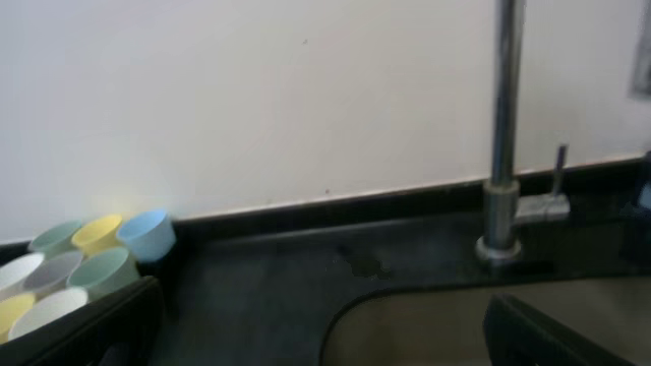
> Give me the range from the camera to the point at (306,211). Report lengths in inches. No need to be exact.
21 in
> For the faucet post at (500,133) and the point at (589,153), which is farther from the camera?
the point at (589,153)
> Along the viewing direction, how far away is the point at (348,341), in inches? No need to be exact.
15 in
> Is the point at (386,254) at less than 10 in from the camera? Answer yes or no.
no
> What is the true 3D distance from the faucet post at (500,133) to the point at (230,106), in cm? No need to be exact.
34 cm
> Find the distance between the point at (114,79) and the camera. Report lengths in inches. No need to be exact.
18 in
